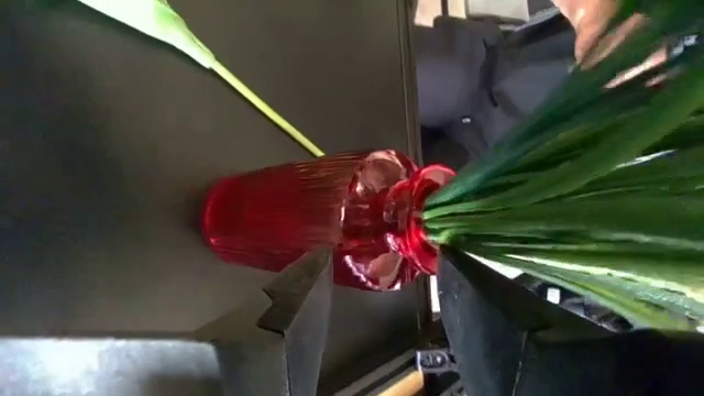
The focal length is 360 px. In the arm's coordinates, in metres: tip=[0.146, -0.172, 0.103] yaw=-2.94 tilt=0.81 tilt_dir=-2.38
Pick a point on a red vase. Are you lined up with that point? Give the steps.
Red vase: pixel (314, 216)
Going straight down, the gripper lands at: (358, 259)
Offset right in the picture ≈ -0.005 m
Offset up in the picture ≈ 0.014 m
Picture right, in the arm's axes = (cos(yaw), sin(yaw)) = (cos(-2.94), sin(-2.94)) = (-0.980, -0.200)
Picture up, in the arm's axes = (-sin(yaw), cos(yaw)) = (0.200, -0.980)
Move = offset right · picture right + offset up · picture up = -0.005 · (-0.980, -0.200) + 0.014 · (0.200, -0.980) = (0.008, -0.013) m
Goal = tip + move = (0.146, -0.172) + (0.008, -0.013) = (0.154, -0.185) m
Length of the move = √(0.008² + (-0.013)²) = 0.015 m
Lined up (within 0.02 m)? 0.015 < 0.02, so yes
